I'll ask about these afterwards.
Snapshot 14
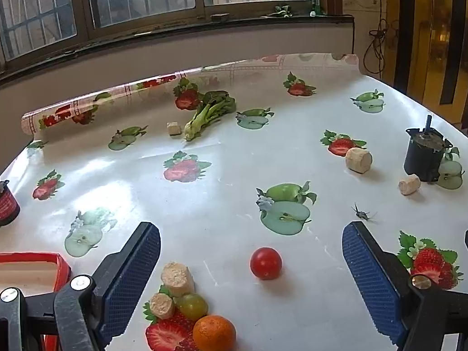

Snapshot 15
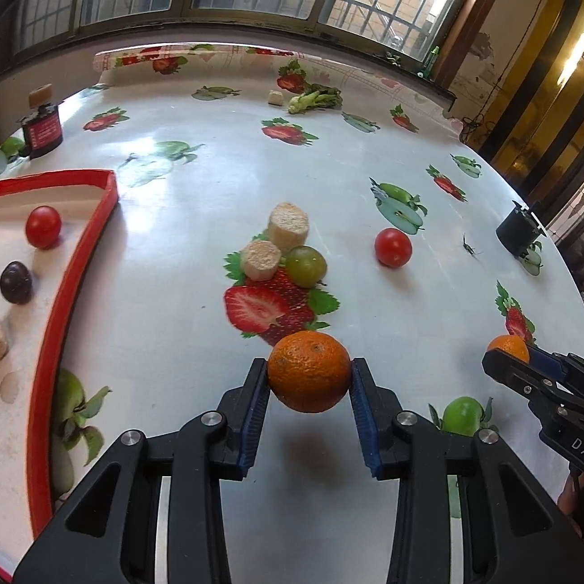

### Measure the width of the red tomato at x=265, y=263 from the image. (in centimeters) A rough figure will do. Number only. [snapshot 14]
3

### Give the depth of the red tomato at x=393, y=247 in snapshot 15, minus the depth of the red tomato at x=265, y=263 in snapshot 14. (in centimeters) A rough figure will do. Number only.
-4

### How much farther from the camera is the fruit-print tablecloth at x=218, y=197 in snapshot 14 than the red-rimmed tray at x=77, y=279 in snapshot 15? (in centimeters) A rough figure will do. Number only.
24

